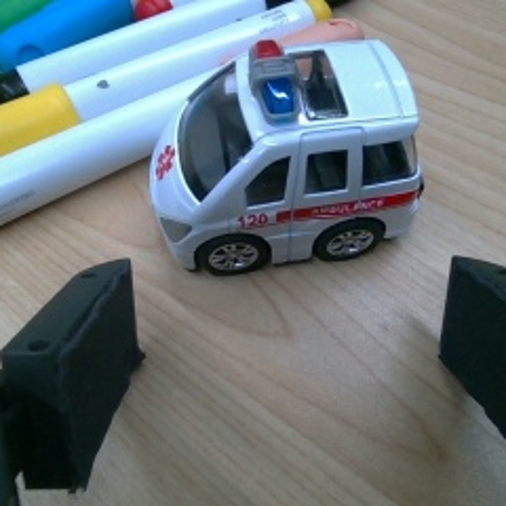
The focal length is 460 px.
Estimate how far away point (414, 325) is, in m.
0.109
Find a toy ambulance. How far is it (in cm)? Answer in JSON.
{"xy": [294, 159], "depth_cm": 7.9}
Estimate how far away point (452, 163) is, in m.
0.134
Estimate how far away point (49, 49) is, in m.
0.142
